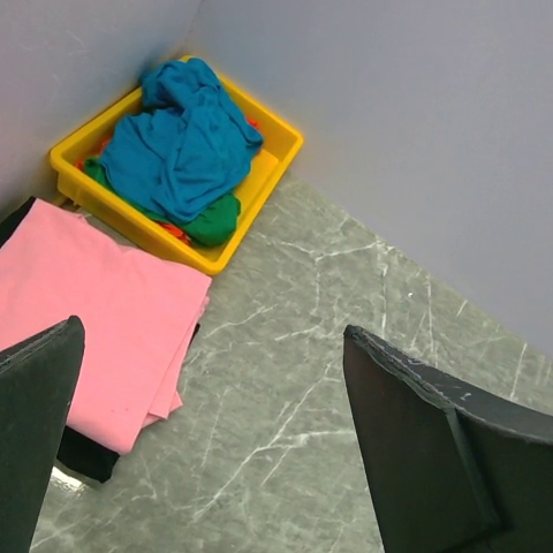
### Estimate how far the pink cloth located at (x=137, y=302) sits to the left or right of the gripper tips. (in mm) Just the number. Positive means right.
-96

